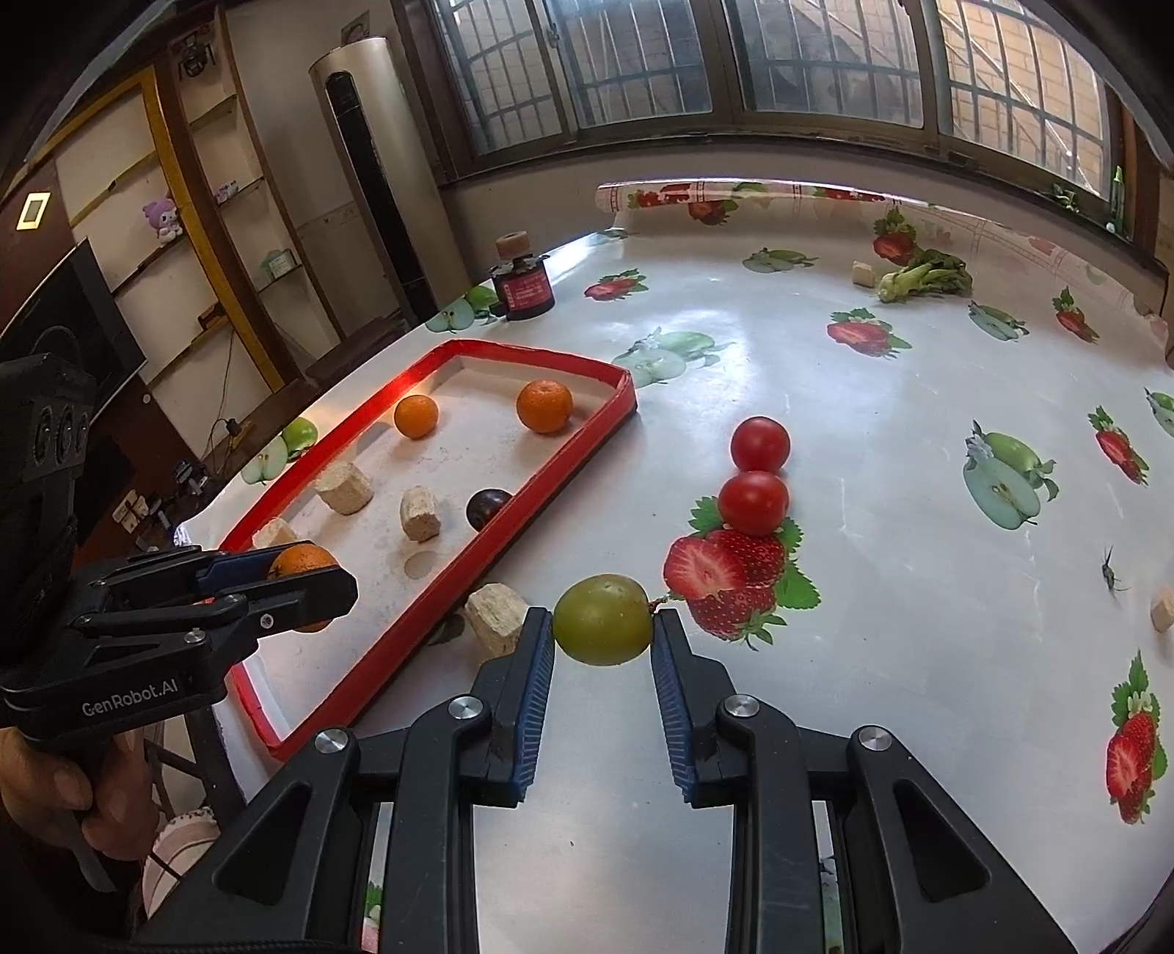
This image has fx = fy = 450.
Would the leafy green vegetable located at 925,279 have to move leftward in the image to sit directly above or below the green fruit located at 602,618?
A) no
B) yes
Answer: B)
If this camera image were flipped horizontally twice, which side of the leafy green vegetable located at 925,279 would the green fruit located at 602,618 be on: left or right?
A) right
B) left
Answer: B)
